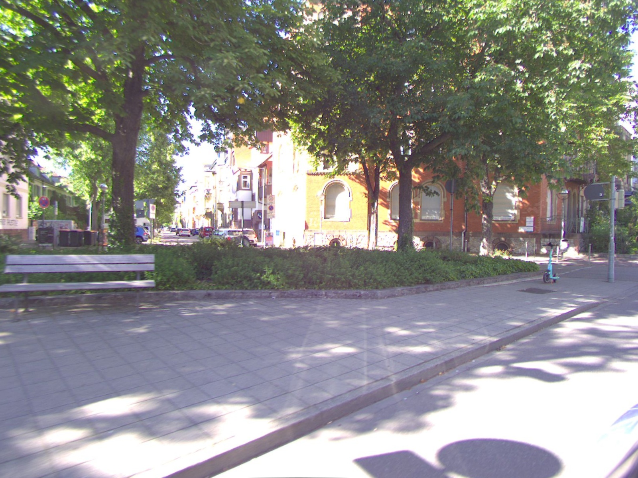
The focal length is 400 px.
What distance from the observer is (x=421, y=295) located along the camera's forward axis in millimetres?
8283

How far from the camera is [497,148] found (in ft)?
34.3

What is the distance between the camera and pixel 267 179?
4552 centimetres

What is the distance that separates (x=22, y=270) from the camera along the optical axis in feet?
18.2

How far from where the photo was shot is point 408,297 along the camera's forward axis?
7943 millimetres

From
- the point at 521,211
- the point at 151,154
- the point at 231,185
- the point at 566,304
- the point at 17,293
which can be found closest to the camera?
the point at 17,293

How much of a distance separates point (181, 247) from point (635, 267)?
63.1ft

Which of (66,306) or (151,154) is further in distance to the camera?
(151,154)

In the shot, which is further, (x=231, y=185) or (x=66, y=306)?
(x=231, y=185)

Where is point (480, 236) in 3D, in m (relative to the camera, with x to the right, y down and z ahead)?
(10.57, -0.15, 26.56)

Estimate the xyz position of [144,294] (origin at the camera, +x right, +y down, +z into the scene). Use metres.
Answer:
(-3.01, 0.92, 6.71)

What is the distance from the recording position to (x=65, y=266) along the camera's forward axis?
5.79m

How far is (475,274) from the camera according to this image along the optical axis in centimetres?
1119

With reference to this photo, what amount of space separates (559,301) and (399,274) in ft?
10.9

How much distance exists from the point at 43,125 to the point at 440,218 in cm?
2361

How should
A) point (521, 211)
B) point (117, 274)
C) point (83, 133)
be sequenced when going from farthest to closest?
point (521, 211)
point (83, 133)
point (117, 274)

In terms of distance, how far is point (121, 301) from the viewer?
251 inches

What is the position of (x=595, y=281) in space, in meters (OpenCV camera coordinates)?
(9.00, 1.32, 13.38)

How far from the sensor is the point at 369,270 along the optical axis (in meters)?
8.40

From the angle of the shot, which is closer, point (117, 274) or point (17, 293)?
point (17, 293)

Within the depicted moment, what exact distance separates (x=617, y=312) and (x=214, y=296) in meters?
7.82

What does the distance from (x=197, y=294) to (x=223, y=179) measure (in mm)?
57773

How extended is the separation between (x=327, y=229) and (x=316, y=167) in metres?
4.17
